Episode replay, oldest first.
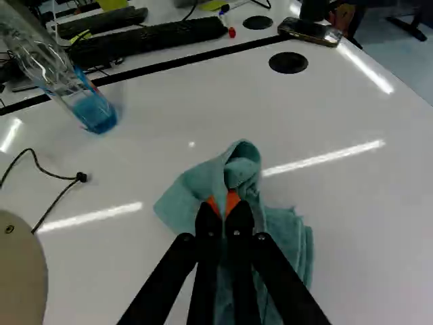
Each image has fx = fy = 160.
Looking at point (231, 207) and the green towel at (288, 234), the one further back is the green towel at (288, 234).
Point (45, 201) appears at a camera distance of 255 mm.
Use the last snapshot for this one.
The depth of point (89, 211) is 243 mm.
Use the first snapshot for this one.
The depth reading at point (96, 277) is 198 mm.
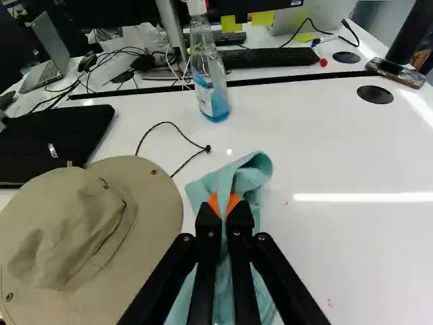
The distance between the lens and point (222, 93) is 384 mm.
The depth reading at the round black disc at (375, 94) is 434 mm.
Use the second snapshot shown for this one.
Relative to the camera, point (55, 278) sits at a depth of 192 mm.
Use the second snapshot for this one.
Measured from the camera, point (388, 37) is 1404 mm away.
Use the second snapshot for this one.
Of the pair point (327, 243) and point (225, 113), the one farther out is point (225, 113).
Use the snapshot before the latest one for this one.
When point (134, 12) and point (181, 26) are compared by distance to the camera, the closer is point (181, 26).
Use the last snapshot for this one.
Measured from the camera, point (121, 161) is 374 mm away.
